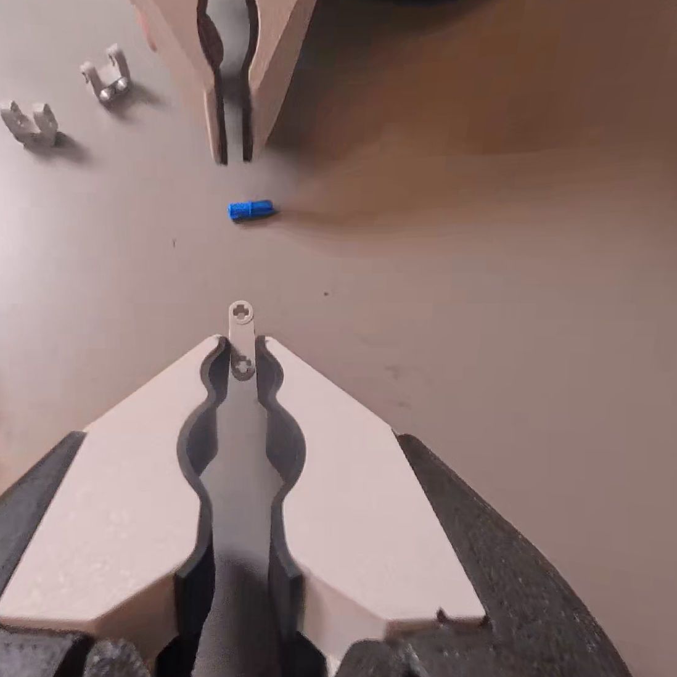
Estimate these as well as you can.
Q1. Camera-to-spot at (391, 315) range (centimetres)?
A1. 17.9cm.

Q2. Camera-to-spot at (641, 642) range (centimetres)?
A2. 15.5cm.

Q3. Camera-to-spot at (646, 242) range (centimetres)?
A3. 20.5cm.

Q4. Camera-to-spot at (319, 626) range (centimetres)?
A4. 6.7cm.

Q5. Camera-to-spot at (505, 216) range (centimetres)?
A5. 20.0cm.

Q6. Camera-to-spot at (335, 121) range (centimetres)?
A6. 20.4cm.

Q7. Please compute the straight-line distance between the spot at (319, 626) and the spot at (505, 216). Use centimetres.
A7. 16.8cm.

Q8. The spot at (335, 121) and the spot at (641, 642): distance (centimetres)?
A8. 20.0cm.

